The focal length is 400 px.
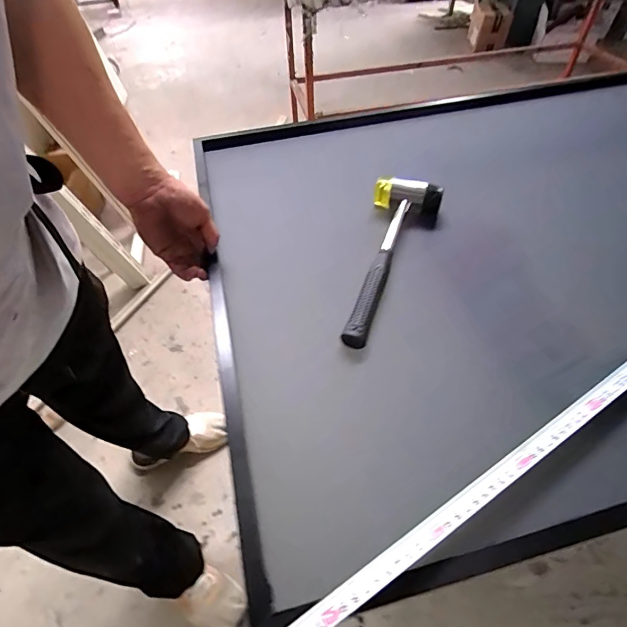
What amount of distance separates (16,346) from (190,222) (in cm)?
23.3

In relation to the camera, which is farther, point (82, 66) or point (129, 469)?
point (129, 469)

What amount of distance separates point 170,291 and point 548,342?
1.387 m

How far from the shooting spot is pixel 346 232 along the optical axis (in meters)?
1.231

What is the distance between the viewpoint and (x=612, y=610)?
0.905 metres

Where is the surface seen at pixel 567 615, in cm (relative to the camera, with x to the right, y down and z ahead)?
(58.0, 69.1, 91.9)

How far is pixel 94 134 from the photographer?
1.392 feet

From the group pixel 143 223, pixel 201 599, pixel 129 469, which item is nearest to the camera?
pixel 143 223

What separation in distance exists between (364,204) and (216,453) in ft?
2.880

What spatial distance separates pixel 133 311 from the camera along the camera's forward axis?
151.5 cm

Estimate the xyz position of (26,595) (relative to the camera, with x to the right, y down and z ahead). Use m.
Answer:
(-0.696, 0.685, 0.975)

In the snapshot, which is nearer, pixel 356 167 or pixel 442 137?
pixel 442 137

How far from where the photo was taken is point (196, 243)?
21.40 inches

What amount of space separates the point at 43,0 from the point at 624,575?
4.668 ft

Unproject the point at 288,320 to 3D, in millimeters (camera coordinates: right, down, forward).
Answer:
(-73, 21, 1182)

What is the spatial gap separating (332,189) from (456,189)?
0.501m

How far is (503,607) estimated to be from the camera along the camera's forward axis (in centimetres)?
95.5

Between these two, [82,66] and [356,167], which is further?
[356,167]

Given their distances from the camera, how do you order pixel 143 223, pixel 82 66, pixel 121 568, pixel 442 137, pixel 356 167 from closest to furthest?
1. pixel 82 66
2. pixel 143 223
3. pixel 121 568
4. pixel 442 137
5. pixel 356 167

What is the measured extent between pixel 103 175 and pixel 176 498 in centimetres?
94.1

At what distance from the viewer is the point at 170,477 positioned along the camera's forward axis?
1.155m

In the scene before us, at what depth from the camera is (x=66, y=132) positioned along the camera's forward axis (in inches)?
16.60

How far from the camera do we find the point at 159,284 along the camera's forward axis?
162.6 cm
